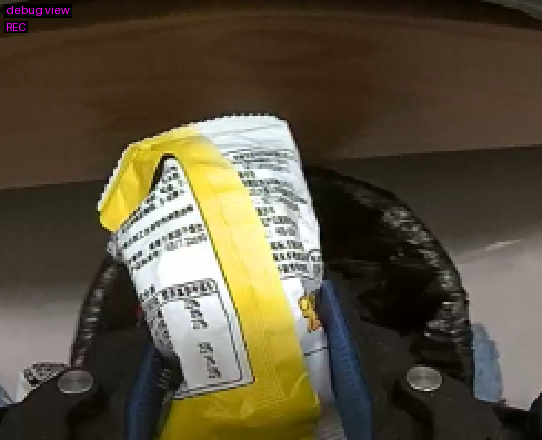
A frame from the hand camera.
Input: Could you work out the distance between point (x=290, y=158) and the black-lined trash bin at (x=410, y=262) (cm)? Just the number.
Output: 22.9
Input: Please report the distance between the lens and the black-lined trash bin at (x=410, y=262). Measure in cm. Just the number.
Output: 33.8
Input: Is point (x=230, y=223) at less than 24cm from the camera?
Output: Yes.
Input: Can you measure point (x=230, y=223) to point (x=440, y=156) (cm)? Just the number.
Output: 63.1
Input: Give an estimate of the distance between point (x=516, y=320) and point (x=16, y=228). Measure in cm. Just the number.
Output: 70.8
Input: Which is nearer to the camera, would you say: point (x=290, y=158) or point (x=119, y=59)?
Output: point (x=290, y=158)
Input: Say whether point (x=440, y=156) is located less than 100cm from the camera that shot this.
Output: Yes.
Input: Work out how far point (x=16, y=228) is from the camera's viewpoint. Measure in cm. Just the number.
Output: 52.4
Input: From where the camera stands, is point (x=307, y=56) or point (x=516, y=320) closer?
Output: point (x=307, y=56)
